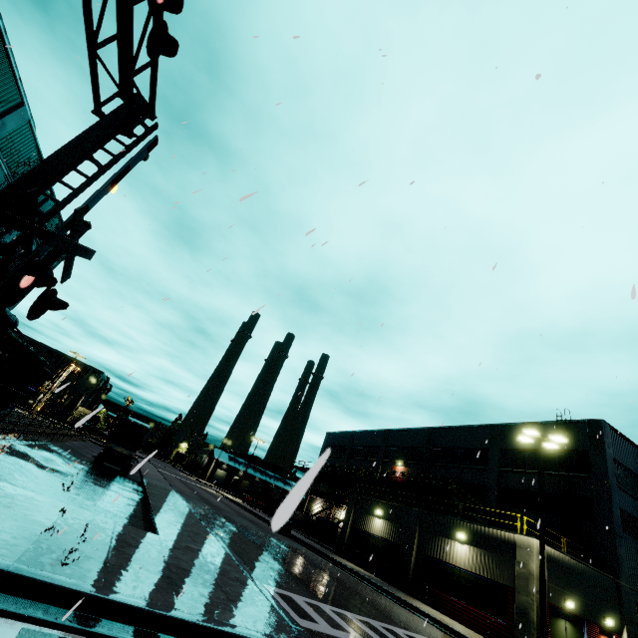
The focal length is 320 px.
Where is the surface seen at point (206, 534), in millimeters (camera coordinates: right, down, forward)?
(-4340, 8351, 12344)

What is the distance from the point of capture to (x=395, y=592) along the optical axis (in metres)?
18.7

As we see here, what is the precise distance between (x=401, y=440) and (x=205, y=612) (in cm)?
3862

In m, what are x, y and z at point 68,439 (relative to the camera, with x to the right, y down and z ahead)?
(-24.94, 11.95, 31.73)

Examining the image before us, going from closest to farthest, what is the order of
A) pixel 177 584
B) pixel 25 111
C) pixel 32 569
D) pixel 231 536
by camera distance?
pixel 32 569 < pixel 177 584 < pixel 231 536 < pixel 25 111

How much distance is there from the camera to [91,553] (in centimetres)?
593

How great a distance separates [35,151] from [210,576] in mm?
26564

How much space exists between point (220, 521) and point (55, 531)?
1633 cm

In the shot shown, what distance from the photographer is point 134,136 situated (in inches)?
316

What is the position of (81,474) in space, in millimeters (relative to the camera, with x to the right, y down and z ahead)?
(-13101, 8542, 17578)

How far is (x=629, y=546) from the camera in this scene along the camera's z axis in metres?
20.6

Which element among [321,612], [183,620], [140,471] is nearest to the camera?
[183,620]

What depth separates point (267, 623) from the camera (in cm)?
613

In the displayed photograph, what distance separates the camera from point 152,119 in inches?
331

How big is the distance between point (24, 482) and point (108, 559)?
7816 millimetres

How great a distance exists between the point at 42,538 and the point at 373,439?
43.7 metres

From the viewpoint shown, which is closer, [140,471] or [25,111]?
[25,111]

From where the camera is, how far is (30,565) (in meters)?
4.61

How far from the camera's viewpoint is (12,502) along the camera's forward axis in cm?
688

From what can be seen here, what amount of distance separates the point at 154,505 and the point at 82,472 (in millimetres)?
7860

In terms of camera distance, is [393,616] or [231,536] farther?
[231,536]

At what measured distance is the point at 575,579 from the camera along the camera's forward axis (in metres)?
17.2

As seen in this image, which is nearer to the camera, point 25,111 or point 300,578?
point 300,578
